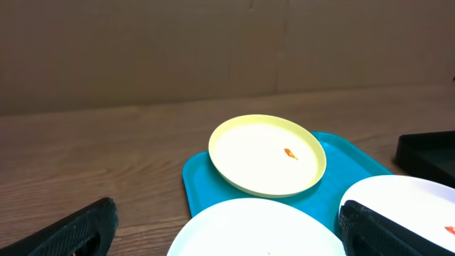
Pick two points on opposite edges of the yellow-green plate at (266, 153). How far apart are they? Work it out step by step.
Actual size ~ 18.0 cm
Edges: (209, 141), (324, 170)
Apparent size = sqrt((324 - 209)**2 + (170 - 141)**2) = 119 px
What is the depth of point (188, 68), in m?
0.578
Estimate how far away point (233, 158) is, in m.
0.369
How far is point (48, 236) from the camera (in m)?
0.063
